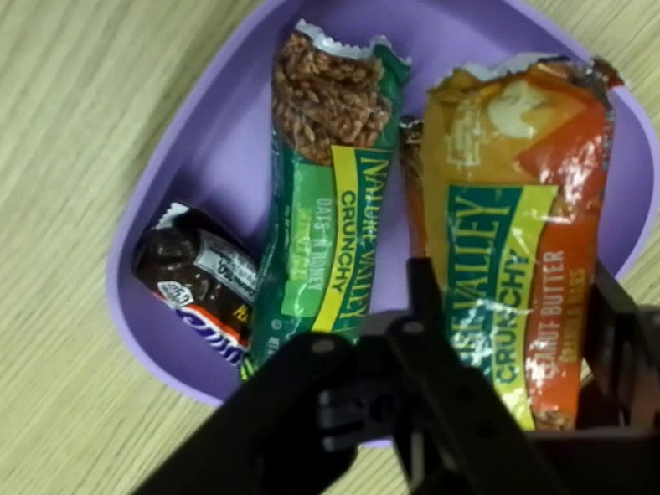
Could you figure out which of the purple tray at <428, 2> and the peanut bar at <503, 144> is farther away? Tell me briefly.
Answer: The purple tray.
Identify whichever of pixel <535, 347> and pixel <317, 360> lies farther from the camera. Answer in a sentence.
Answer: Pixel <535, 347> is more distant.
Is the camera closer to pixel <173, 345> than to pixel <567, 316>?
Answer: no
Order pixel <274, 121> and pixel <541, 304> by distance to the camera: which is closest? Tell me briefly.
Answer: Pixel <541, 304>, it seems.
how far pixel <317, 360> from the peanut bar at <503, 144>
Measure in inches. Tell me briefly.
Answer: Approximately 2.4 inches.
